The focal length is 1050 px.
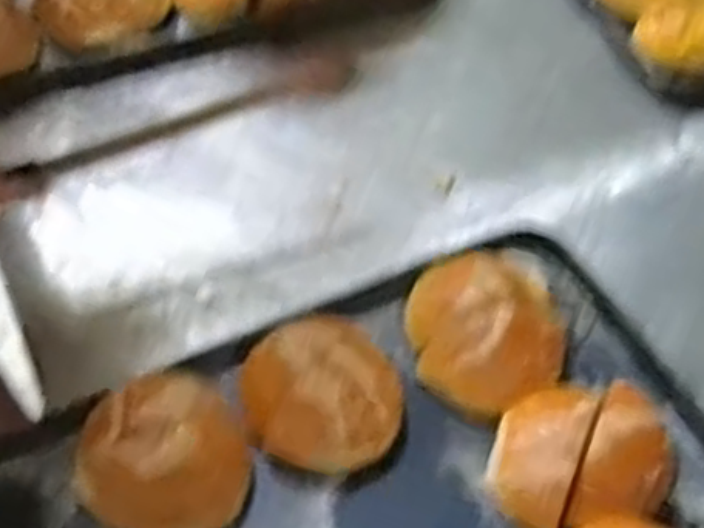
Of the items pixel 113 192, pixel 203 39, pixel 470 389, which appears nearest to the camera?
pixel 470 389

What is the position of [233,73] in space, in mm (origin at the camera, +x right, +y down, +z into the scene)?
(-121, -196, 1083)

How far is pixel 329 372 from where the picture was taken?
31.38 inches

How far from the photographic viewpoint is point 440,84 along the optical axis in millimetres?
1066

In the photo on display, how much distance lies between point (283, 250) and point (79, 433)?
25.3 centimetres

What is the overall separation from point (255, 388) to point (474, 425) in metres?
0.177

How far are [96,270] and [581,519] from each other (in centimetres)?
46.7

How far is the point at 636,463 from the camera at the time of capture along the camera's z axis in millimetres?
767

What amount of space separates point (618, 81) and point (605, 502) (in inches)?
18.51

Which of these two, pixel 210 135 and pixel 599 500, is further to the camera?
pixel 210 135

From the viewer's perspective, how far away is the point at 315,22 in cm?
113.2

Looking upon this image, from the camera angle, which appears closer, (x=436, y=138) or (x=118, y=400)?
(x=118, y=400)

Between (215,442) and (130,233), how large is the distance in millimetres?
267

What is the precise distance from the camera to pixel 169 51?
1.069 metres

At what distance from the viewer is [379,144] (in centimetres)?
101.9

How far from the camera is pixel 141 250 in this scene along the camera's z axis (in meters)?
0.958

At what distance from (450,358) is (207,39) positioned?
462 mm

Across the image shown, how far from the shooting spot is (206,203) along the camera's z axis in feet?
3.231

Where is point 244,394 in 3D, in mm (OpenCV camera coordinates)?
(-84, 102, 831)

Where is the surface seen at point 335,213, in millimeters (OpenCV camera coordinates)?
(-15, -46, 973)

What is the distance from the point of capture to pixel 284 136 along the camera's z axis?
1.014 meters

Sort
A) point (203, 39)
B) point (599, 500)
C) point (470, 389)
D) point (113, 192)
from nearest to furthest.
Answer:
point (599, 500), point (470, 389), point (113, 192), point (203, 39)

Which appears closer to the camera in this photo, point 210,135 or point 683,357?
point 683,357
